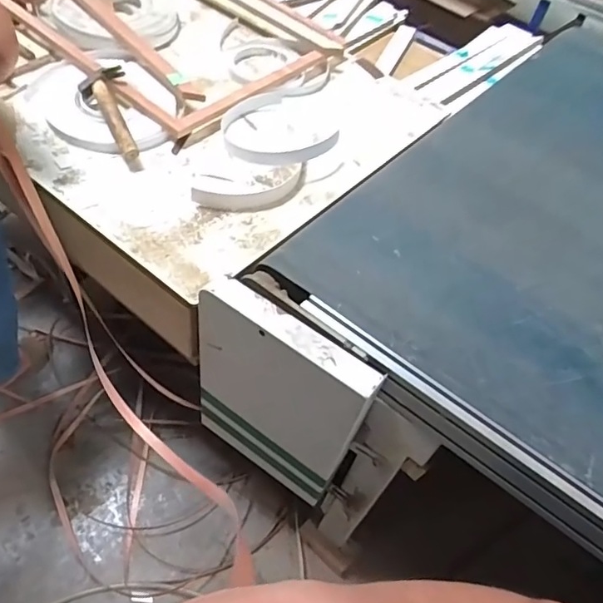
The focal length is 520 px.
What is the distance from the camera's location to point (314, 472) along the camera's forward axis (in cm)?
104.9

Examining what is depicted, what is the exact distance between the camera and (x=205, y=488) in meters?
0.901

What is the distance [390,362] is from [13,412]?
1.303 meters

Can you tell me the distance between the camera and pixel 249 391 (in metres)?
1.014

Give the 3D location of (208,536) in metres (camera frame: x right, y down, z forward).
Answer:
(-0.273, 0.688, 1.403)

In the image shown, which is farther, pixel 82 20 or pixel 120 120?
pixel 82 20

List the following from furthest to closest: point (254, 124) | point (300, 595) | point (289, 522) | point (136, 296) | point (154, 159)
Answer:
point (289, 522)
point (254, 124)
point (154, 159)
point (136, 296)
point (300, 595)

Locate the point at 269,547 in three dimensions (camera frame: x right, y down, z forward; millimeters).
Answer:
(-93, 711, 1391)

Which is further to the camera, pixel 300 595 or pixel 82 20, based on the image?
pixel 82 20

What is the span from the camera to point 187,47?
1.537 metres

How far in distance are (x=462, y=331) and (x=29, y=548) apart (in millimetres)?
1271

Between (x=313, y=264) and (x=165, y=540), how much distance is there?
3.119 ft

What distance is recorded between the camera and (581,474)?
74.8 centimetres

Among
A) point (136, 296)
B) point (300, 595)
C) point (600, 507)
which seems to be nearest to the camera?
point (300, 595)

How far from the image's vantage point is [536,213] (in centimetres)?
126.7

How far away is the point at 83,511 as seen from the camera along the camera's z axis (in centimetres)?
137.1

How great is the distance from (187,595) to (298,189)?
1.056 meters

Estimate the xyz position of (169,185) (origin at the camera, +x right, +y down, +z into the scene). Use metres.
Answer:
(-0.285, -0.235, 1.126)

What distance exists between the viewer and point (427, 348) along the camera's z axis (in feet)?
2.745

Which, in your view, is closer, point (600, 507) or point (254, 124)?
point (600, 507)

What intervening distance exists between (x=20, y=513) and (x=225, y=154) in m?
1.148

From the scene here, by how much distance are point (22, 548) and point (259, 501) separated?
697 millimetres

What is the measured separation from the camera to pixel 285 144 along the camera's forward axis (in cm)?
126.6
